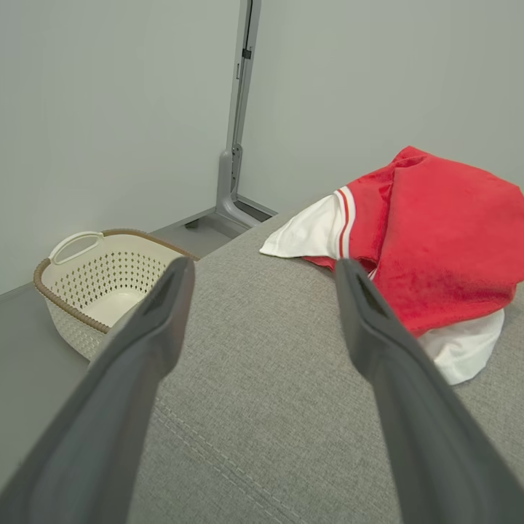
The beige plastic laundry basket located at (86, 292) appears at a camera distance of 71.7 centimeters.
